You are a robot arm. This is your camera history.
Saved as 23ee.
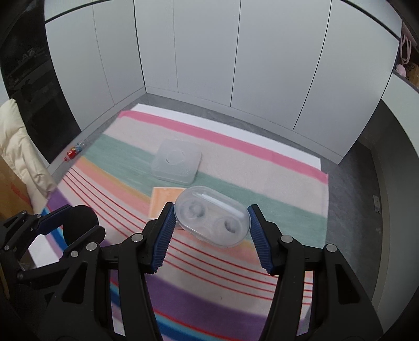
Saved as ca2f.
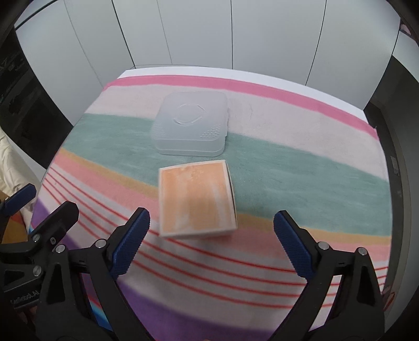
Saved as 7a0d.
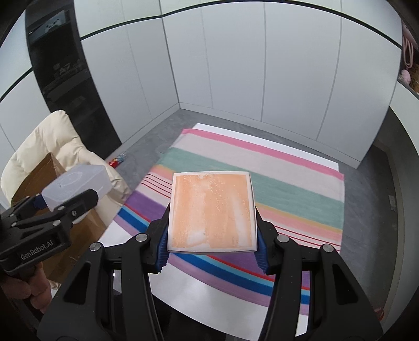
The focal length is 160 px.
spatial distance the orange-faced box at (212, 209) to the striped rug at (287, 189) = 0.360 meters
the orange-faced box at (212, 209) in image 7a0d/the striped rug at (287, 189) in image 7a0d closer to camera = the orange-faced box
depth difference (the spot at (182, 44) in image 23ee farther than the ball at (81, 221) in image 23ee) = 0.766 meters
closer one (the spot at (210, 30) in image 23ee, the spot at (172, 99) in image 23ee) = the spot at (210, 30) in image 23ee
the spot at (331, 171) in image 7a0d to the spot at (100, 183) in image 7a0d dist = 0.559 meters
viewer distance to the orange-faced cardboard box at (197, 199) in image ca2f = 0.102 meters
